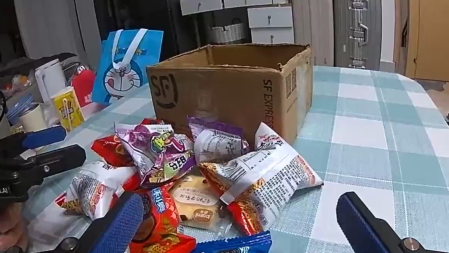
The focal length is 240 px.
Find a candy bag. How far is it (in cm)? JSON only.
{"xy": [255, 184], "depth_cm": 17.6}
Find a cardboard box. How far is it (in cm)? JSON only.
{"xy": [246, 87], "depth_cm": 23.4}
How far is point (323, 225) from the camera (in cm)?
18.4
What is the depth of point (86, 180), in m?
0.193
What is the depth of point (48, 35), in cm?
225.8
